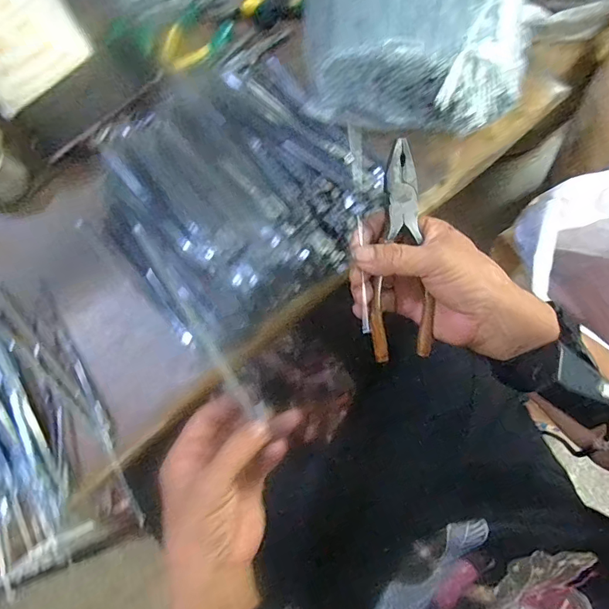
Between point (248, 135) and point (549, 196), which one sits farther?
point (549, 196)

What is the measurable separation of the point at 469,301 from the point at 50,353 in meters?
0.394

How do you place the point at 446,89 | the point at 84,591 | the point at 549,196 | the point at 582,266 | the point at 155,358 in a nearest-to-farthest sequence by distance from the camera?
the point at 446,89 → the point at 155,358 → the point at 549,196 → the point at 582,266 → the point at 84,591

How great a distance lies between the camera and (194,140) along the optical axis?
16.93 inches

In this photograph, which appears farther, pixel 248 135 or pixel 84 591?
pixel 84 591

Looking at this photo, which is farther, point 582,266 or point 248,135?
point 582,266

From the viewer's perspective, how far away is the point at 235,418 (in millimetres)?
337

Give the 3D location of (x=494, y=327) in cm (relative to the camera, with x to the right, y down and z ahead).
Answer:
(13.2, 1.6, 28.5)

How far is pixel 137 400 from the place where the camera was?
16.83 inches

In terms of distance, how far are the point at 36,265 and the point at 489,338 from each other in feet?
1.461

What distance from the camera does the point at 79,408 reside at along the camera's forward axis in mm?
428

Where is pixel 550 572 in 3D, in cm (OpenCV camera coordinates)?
(14.0, 15.3, 23.1)

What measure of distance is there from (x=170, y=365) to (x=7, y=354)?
0.156 metres

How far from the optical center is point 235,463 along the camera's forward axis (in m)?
0.302

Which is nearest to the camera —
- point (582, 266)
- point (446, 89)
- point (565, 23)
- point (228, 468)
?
point (228, 468)

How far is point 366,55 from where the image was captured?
0.404 m

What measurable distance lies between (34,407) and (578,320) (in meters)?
1.019

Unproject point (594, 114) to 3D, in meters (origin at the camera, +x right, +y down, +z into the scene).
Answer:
(0.502, -0.328, 0.700)

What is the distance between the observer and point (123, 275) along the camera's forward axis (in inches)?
17.80

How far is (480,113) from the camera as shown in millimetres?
388

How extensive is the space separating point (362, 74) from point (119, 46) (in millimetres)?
295

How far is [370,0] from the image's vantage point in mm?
421

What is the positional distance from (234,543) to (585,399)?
24.1cm
